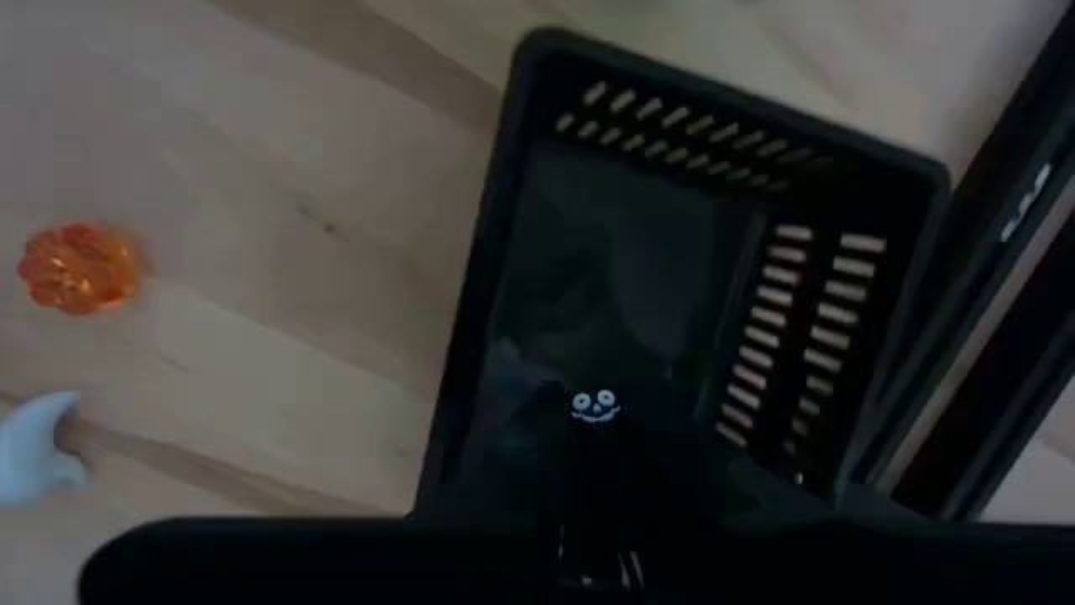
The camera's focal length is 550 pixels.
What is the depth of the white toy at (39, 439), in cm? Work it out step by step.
Real size ~ 2.7 cm
Edge pixels: (36, 399), (44, 494)
Apparent size = sqrt((44 - 36)**2 + (494 - 399)**2) = 95 px
Depth = focal length * real size / apparent size = 550 * 2.7 / 95 = 15.6 cm
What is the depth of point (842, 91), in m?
0.183
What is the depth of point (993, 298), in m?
0.202
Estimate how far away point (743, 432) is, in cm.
17.6
